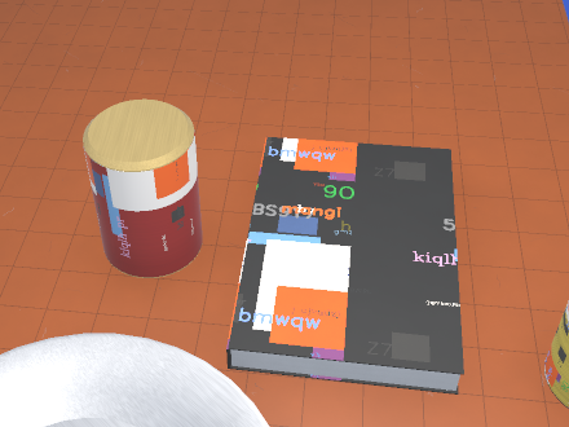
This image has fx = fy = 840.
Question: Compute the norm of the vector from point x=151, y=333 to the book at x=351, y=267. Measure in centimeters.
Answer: 14

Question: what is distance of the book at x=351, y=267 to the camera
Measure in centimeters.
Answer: 58

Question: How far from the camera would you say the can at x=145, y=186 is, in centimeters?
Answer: 53

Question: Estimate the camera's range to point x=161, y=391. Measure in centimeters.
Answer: 51

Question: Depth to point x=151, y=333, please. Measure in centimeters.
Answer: 56

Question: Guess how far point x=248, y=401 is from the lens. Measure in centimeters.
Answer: 50

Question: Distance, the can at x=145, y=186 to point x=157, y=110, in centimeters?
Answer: 6

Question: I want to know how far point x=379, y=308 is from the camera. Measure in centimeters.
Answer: 55

